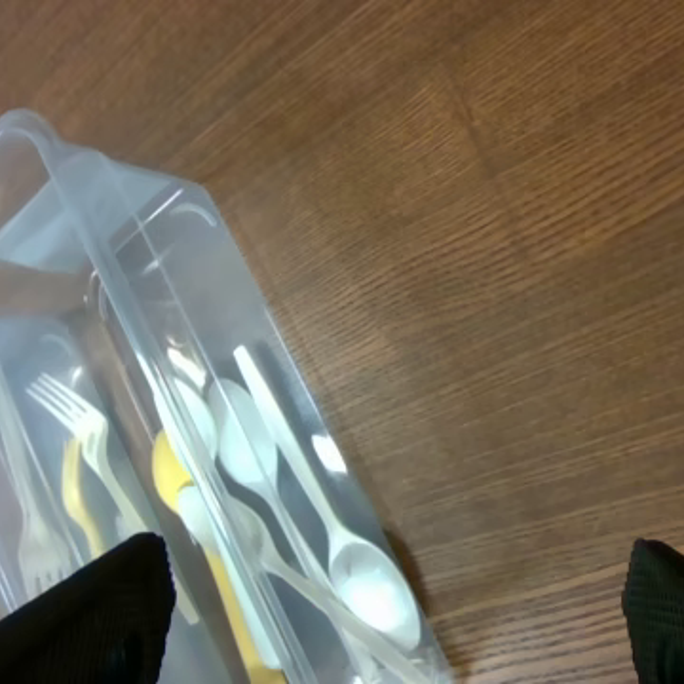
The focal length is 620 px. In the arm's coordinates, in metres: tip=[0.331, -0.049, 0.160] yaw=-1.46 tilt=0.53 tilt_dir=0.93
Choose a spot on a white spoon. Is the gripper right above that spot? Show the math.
White spoon: at (367, 578)
Where the gripper would land: (565, 396)
Offset right in the picture ≈ -0.087 m
Offset up in the picture ≈ -0.092 m
Picture right, in the arm's axes = (cos(yaw), sin(yaw)) = (cos(-1.46), sin(-1.46)) = (0.111, -0.994)
Picture up, in the arm's axes = (-sin(yaw), cos(yaw)) = (0.994, 0.111)
Move = offset right * picture right + offset up * picture up = -0.087 * (0.111, -0.994) + (-0.092) * (0.994, 0.111) = (-0.101, 0.076) m
Goal = tip + move = (0.331, -0.049) + (-0.101, 0.076) = (0.230, 0.027) m
Distance to move = sqrt((-0.101)^2 + 0.076^2) = 0.126 m
Lined up (within 0.02 m)? 0.126 >= 0.02, so no
